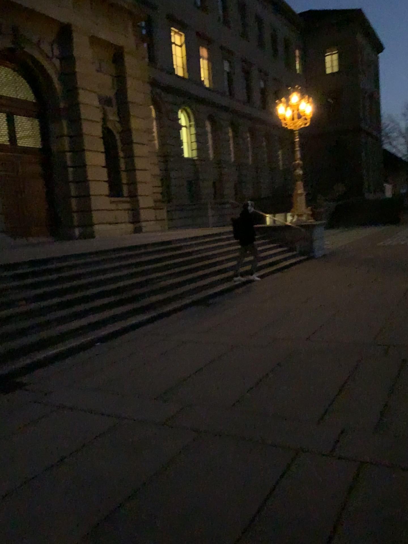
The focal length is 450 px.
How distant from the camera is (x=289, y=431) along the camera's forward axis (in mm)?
3232

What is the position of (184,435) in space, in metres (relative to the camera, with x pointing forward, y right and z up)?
(3.31, -0.13, -1.24)

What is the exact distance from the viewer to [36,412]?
3988 mm

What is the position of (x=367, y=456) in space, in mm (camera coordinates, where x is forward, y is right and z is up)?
(2816, 1022, -1186)

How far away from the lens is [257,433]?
324 centimetres

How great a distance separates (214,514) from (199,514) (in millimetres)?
79

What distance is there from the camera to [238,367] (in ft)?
15.3

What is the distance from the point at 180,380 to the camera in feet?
14.6

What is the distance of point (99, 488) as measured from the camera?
2.73 m

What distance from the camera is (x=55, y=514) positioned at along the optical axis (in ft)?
8.28

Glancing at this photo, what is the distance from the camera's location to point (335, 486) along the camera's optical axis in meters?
2.55

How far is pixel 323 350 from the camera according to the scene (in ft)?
16.2

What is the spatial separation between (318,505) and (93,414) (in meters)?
2.10

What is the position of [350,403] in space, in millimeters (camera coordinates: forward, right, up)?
(3598, 1171, -1093)
